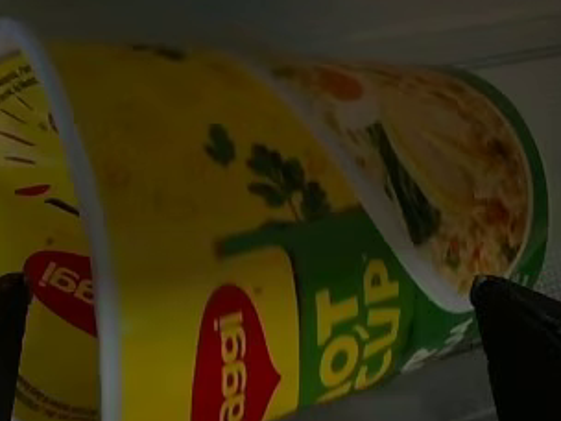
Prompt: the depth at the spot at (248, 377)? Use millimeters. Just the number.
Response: 115

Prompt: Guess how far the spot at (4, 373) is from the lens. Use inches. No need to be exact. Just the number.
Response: 4

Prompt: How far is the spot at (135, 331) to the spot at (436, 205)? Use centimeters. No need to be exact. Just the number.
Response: 7

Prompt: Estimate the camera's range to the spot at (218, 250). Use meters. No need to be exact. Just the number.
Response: 0.11

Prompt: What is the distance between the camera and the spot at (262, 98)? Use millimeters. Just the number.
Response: 132

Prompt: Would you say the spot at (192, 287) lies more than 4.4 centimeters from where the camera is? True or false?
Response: True

